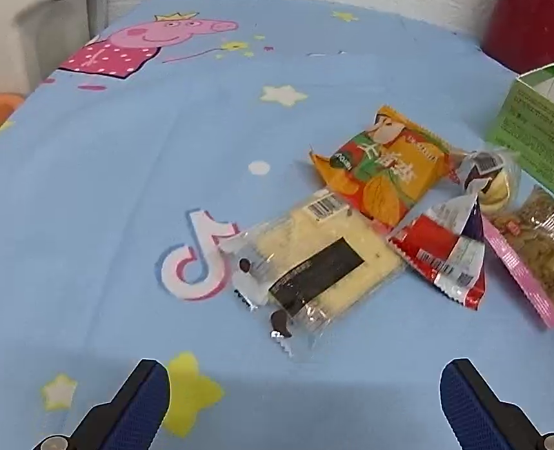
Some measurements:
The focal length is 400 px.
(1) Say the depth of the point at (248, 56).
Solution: 38.3 centimetres
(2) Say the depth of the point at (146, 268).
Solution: 19.1 centimetres
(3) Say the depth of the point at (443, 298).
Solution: 19.5 centimetres
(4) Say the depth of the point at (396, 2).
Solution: 57.4 centimetres
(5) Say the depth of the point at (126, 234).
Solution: 20.6 centimetres
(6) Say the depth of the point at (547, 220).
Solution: 18.3 centimetres
